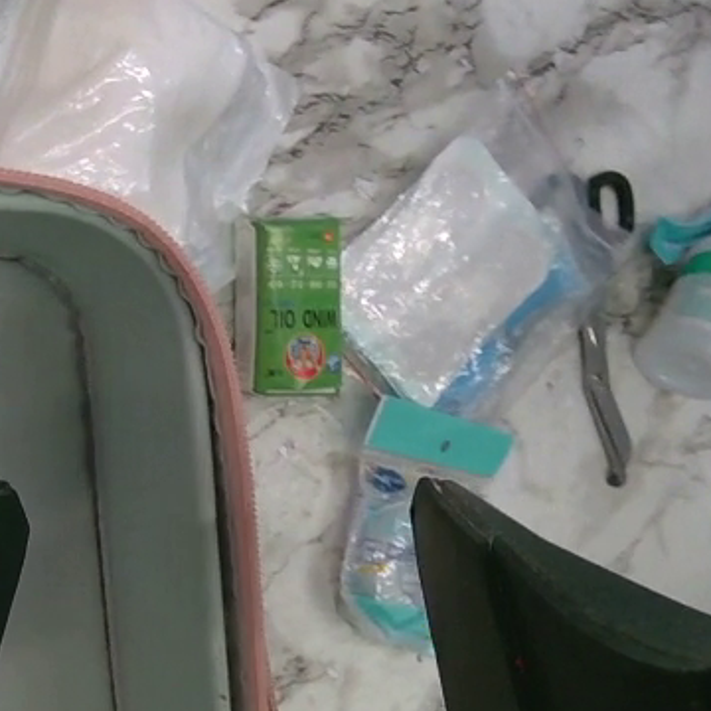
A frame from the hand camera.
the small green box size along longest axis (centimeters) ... 5.5
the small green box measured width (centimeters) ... 3.3
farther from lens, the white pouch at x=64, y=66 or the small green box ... small green box
